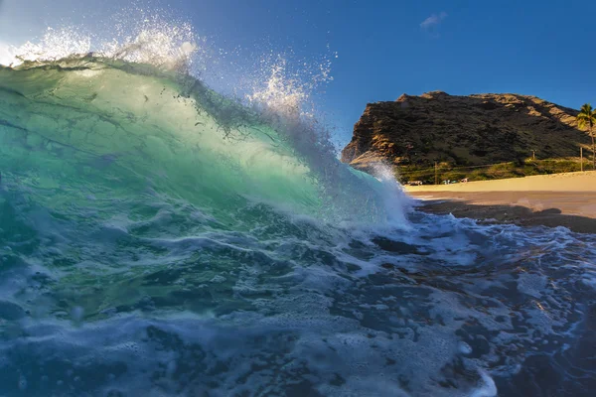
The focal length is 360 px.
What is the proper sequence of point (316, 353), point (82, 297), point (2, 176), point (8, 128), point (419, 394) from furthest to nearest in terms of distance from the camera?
point (8, 128)
point (2, 176)
point (82, 297)
point (316, 353)
point (419, 394)

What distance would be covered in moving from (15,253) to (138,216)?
137 centimetres

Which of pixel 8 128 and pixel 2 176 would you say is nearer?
pixel 2 176

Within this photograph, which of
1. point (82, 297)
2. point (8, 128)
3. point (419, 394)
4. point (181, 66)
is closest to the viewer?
point (419, 394)

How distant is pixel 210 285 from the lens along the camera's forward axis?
3039mm

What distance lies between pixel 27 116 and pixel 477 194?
60.5 ft

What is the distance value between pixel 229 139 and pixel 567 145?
9596 centimetres

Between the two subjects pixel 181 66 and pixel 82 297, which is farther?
pixel 181 66

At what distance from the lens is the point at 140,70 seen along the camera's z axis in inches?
256

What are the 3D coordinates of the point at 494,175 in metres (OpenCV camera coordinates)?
(21.65, -2.58, 39.38)

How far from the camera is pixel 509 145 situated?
70.3 metres

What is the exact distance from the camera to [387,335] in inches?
96.4

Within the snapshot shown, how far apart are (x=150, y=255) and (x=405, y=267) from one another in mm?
2871

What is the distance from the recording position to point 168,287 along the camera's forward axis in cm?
291

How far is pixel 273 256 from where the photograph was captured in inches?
159

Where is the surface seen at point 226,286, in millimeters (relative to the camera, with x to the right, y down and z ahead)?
(-613, 758, 3078)

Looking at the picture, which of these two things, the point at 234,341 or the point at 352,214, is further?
the point at 352,214

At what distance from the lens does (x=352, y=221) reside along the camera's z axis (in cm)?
699

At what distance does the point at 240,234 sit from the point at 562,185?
1911cm

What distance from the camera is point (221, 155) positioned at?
6.94 m

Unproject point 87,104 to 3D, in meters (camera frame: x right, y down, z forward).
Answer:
(-3.70, -1.65, 6.29)

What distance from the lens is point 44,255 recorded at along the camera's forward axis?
3201 millimetres

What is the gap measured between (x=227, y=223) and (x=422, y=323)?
311cm
